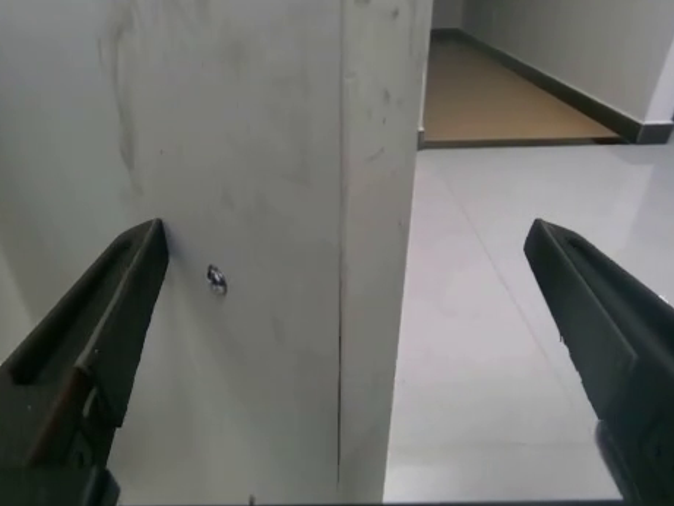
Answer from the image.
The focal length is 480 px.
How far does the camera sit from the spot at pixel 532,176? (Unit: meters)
1.575
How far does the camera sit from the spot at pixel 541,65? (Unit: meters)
2.489
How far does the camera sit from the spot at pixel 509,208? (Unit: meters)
1.421
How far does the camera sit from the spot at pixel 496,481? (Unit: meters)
0.702
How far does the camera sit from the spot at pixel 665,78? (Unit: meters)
1.793
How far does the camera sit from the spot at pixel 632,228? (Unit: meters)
1.283
